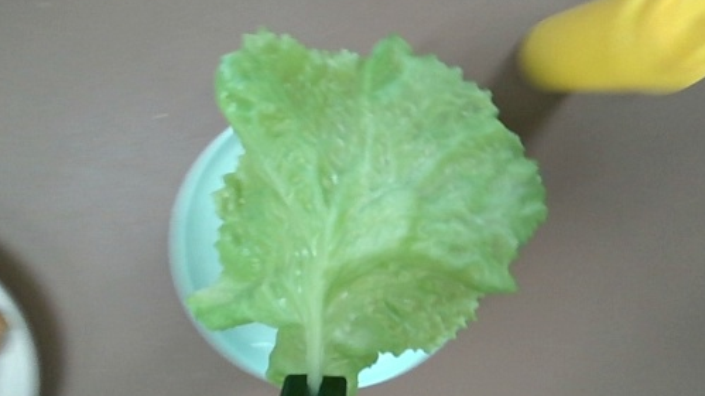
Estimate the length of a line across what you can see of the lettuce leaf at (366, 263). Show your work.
True span ≈ 11.8 cm
Edges: (350, 393), (394, 37)
Span in pixels = √((394 - 350)² + (393 - 37)²) = 359 px
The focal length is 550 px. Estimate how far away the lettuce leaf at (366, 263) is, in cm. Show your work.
Distance from the camera = focal length × true span / span in pixels = 550 × 11.8 / 359 = 18.1 cm
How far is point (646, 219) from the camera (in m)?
0.380
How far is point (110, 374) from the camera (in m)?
0.400
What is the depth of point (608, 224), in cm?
38.0
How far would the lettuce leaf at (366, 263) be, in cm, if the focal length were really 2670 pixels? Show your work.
Distance from the camera = focal length × true span / span in pixels = 2670 × 11.8 / 359 = 87.8 cm
